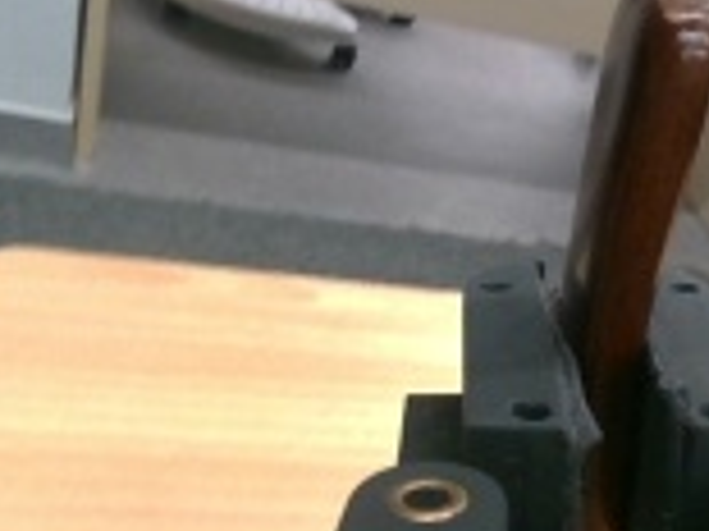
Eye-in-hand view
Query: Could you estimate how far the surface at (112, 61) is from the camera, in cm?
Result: 179.1
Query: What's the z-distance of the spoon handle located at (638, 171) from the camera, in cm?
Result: 8.3
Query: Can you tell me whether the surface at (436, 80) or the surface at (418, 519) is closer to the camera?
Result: surface at (418, 519)
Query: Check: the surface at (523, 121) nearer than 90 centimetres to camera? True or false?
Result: False
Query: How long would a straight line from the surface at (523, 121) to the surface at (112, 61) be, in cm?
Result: 79.6
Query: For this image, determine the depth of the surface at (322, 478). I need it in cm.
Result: 32.8
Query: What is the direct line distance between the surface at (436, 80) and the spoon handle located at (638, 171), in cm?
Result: 203.1
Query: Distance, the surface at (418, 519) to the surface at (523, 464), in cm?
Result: 1.2
